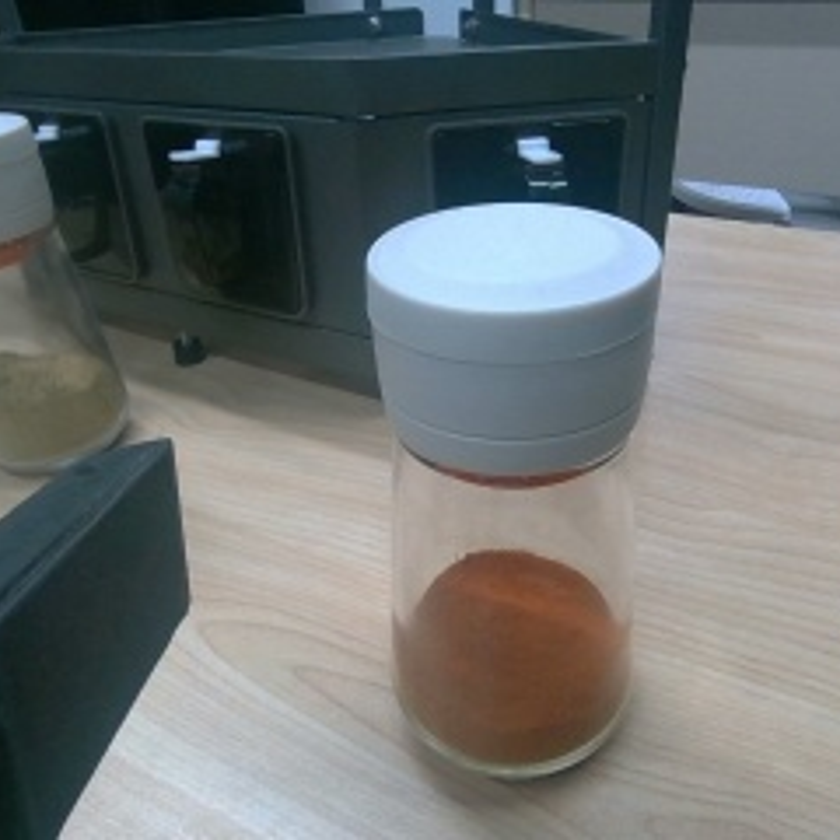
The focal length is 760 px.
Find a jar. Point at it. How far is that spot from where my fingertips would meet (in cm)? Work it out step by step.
Where the fingertips would meet: at (510, 465), depth ~ 11.2 cm
Jar: at (509, 285), depth ~ 12.4 cm
Ahead = object depth - fingertip depth = 12.4 - 11.2 = 1.2 cm
Right of the fingertips ~ 0.1 cm
Down from the fingertips ~ -2.9 cm
Distance = sqrt(ahead**2 + right**2 + down**2) = sqrt(1.2**2 + 0.1**2 + (-2.9)**2) = 3.1 cm
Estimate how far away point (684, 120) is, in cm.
146.4
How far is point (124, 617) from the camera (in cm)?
8.0
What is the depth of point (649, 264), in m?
0.129
